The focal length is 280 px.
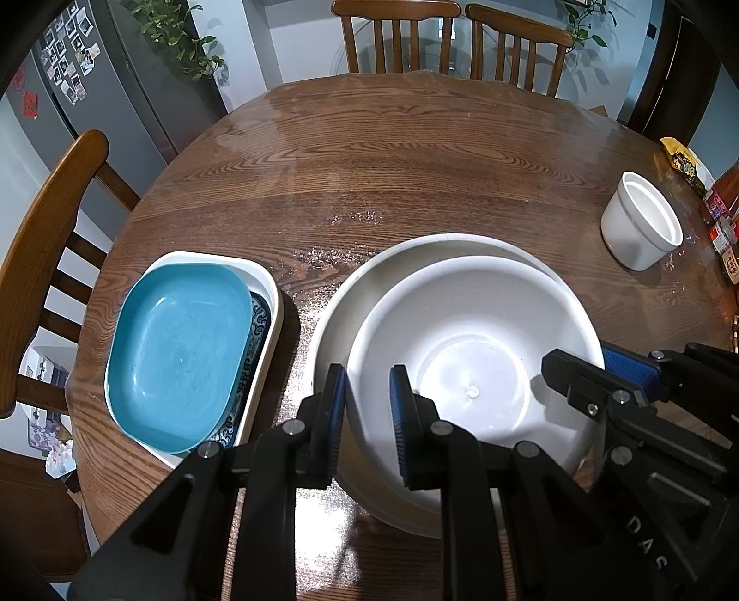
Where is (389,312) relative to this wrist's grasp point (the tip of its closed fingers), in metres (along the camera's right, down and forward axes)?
(0.009, -0.030, 0.000)

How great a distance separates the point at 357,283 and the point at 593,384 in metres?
0.11

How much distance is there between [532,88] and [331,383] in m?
1.29

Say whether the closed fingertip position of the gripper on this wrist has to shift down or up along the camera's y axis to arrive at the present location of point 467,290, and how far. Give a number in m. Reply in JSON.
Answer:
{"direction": "up", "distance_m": 0.041}

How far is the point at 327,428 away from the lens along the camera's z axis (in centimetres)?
8.0

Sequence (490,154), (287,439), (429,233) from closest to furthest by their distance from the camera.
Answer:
(287,439)
(429,233)
(490,154)

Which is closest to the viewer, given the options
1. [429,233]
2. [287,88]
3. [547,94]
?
[429,233]

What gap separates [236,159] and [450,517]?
1.205 feet

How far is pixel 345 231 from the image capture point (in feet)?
0.71

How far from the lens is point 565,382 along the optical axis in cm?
9.5

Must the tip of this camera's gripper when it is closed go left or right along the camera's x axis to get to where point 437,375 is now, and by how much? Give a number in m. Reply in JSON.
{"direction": "right", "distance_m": 0.034}

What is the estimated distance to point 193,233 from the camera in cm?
23.3

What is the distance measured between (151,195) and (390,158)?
12.47 inches

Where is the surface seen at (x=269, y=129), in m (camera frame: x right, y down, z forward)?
(-0.134, -0.227, 0.306)

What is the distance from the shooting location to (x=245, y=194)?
0.815 feet

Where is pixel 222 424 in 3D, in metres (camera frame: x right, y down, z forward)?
(-0.079, 0.065, 0.127)

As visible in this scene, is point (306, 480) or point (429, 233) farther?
point (429, 233)

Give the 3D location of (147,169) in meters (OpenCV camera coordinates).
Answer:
(-0.862, -0.510, 0.747)

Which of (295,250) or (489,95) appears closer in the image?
(295,250)

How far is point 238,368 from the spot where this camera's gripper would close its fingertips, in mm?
71

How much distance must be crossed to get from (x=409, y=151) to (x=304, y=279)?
17.3 cm

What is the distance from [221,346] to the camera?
0.17 meters

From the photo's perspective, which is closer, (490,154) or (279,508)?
(279,508)

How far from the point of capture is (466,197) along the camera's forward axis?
0.23 meters

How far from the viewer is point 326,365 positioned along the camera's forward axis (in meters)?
0.12

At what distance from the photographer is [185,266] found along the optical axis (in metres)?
0.17

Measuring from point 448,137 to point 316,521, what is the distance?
36.5cm
